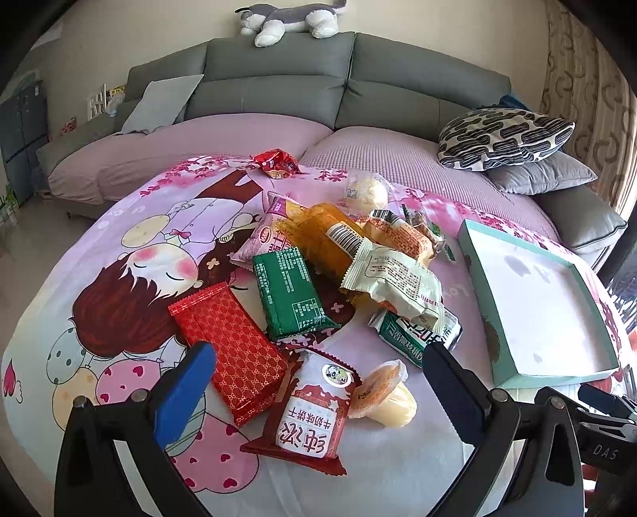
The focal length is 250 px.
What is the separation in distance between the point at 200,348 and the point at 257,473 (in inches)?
3.68

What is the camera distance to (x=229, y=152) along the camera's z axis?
1.697ft

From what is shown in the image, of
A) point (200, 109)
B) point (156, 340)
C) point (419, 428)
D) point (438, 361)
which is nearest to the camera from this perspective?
point (438, 361)

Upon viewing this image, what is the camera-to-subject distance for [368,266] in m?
0.183

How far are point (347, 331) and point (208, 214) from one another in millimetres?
213

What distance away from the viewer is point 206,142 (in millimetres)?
573

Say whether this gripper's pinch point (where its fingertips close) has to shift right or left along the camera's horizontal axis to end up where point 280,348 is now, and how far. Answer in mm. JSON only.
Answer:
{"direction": "left", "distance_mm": 28}

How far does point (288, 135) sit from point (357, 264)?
2.095ft

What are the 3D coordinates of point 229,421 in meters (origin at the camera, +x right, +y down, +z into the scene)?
(-0.058, 0.098, 0.133)

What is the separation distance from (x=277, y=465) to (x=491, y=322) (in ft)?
0.710

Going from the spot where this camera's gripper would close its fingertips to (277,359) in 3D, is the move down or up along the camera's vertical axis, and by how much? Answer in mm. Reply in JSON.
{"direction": "down", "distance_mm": 26}

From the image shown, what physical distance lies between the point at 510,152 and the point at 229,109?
107.1 cm

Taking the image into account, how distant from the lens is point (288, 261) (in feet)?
0.657

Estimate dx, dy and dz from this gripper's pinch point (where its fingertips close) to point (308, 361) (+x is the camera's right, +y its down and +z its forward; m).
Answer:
(-0.005, 0.018, 0.010)

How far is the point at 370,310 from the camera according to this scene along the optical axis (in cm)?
21.1

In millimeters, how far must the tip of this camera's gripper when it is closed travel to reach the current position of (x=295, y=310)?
53

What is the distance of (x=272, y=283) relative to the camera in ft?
0.620

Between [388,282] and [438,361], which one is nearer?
[438,361]

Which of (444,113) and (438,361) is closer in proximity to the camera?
(438,361)

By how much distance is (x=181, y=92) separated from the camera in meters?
0.821

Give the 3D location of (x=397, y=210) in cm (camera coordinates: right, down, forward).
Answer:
(12.0, -9.6, 34.4)

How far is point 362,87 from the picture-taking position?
787 millimetres

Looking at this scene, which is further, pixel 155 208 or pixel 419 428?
pixel 155 208

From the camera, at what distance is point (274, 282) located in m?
0.190

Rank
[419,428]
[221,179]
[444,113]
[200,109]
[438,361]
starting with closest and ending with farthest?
[438,361] → [419,428] → [221,179] → [444,113] → [200,109]

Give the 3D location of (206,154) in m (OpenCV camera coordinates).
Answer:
(-0.276, -0.299, 0.514)

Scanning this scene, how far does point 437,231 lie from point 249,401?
26.3 centimetres
